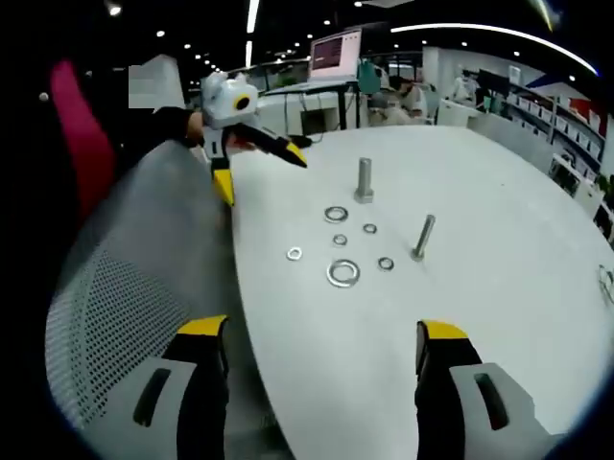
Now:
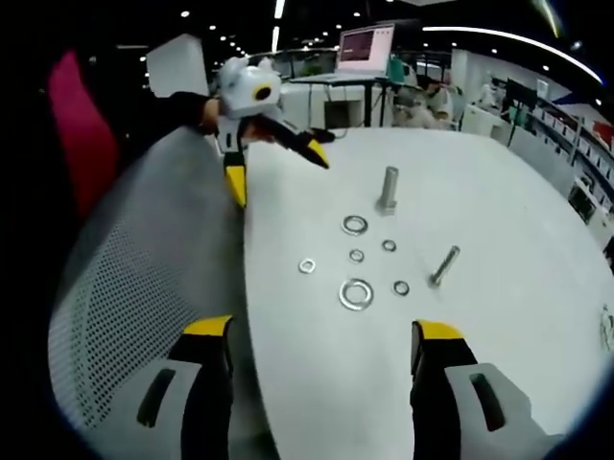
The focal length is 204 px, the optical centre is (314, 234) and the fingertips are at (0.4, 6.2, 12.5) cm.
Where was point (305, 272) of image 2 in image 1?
[293, 259]
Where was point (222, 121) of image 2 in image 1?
[206, 131]
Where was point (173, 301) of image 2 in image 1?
[168, 299]
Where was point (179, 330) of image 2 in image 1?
[175, 327]
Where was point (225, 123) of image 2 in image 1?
[210, 132]
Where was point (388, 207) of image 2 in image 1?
[365, 195]
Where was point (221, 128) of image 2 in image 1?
[206, 138]
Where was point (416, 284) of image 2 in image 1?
[400, 258]
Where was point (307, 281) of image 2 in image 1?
[295, 267]
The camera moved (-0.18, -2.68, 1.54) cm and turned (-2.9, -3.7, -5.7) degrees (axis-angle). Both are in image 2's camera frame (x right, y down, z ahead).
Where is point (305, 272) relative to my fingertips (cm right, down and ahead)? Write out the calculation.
Same point in image 1: (293, 259)
Lens distortion: small
Without the rotation = (293, 259) rotated by (2.9, 3.7, 5.7) degrees = (304, 247)
Disparity in y = 247 - 272 = -25 px
Pixels from centre = 247 - 234 = 13 px
Depth = (focal length * move down - pixels from centre * move ahead) / disparity = (204 * (-2.68) - 13 * 1.54) / (-25) = (-546.72 - 20.02) / (-25) = -566.74 / (-25) = 22.7 cm
Right of the camera = (x - centre x) * depth / focal length = (305 - 314) * 22.7 / 204 = -1.0 cm
Down from the camera = (y - centre y) * depth / focal length = (272 - 234) * 22.7 / 204 = 4.2 cm
Offset = (right, down, depth) - fingertips = (-1.0, 4.2, 22.7) - (0.4, 6.2, 12.5) = (-1.4, -2.0, 10.2) cm
Would closing now pinch that exact spot? no
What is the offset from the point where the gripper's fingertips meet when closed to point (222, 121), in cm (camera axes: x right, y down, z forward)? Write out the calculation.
Same point in image 1: (206, 131)
Lens distortion: too large to triangulate
Depth ~ 21.7 cm
Right of the camera ~ -12.1 cm
Down from the camera ~ -14.8 cm
Offset = (right, down, depth) - fingertips = (-12.1, -14.8, 21.7) - (0.4, 6.2, 12.5) = (-12.5, -21.0, 9.2) cm
Would closing now pinch that exact spot? no
